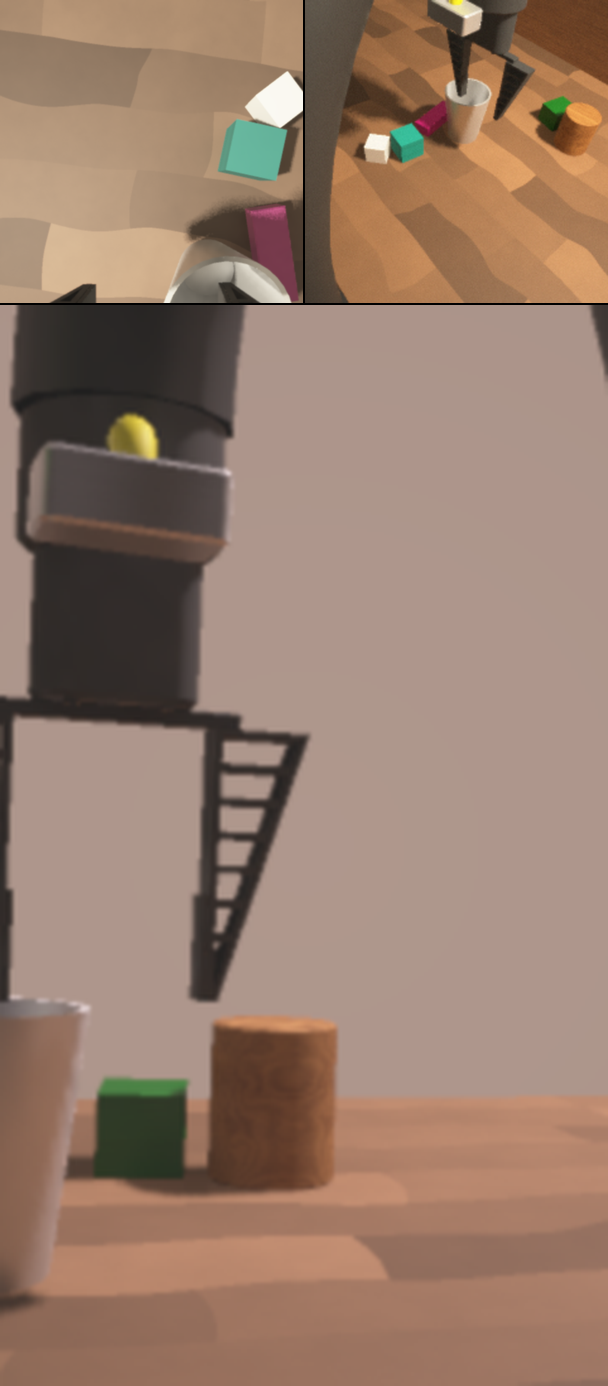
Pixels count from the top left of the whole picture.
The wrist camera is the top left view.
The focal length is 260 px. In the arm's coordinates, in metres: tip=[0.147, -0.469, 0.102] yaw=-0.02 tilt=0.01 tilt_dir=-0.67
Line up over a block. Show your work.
Block: at (272, 243)
Where the gripper would land: (164, 248)
Gap right in the picture ~ 0.092 m
Gap up in the picture ~ 0.008 m
Picture right, in the arm's axes = (cos(yaw), sin(yaw)) = (cos(-0.02), sin(-0.02)) = (1.000, -0.020)
Picture up, in the arm's axes = (-sin(yaw), cos(yaw)) = (0.020, 1.000)
Move = gap right * picture right + gap up * picture up = 0.092 * (1.000, -0.020) + 0.008 * (0.020, 1.000) = (0.092, 0.006) m
Target = tip + move = (0.147, -0.469) + (0.092, 0.006) = (0.239, -0.463) m
Length of the move = sqrt(0.092**2 + 0.006**2) = 0.092 m
Lined up to begin with (within 0.02 m)? 0.092 >= 0.02, so no
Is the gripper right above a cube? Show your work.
Cube: at (278, 103)
Where the gripper would land: (164, 248)
Gap right in the picture ~ 0.093 m
Gap up in the picture ~ 0.123 m
Picture right, in the arm's axes = (cos(yaw), sin(yaw)) = (cos(-0.02), sin(-0.02)) = (1.000, -0.020)
Picture up, in the arm's axes = (-sin(yaw), cos(yaw)) = (0.020, 1.000)
Move = gap right * picture right + gap up * picture up = 0.093 * (1.000, -0.020) + 0.123 * (0.020, 1.000) = (0.095, 0.121) m
Target = tip + move = (0.147, -0.469) + (0.095, 0.121) = (0.242, -0.348) m
Length of the move = sqrt(0.095**2 + 0.121**2) = 0.154 m
Lined up (within 0.02 m)? 0.154 >= 0.02, so no
